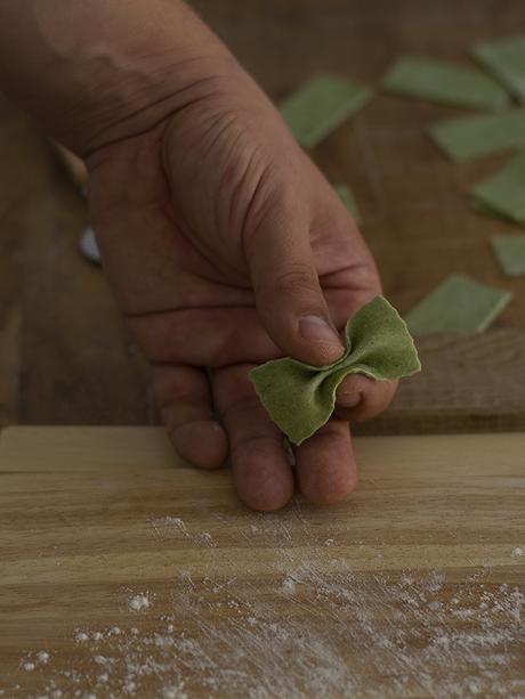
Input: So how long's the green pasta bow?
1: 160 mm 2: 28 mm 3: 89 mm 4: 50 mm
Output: 4
